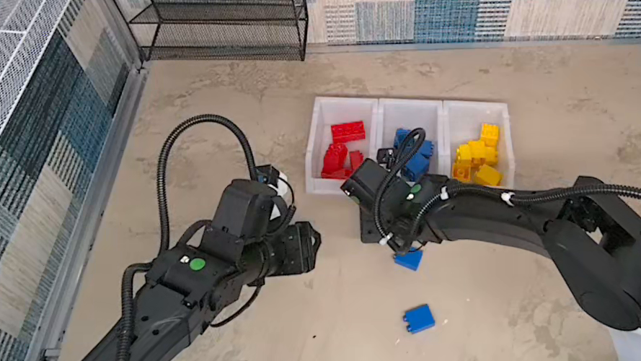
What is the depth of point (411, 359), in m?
0.82
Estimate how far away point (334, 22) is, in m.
1.21
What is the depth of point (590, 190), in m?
0.54
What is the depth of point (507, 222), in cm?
58.0
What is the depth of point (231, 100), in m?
1.14
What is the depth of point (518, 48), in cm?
123.0
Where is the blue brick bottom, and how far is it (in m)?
(417, 319), 0.852 m
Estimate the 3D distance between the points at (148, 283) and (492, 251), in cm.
57.6
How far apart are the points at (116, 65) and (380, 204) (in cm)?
77.3
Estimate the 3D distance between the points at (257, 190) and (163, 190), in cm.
12.0
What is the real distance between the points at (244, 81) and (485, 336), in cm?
69.4
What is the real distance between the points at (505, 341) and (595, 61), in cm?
66.2
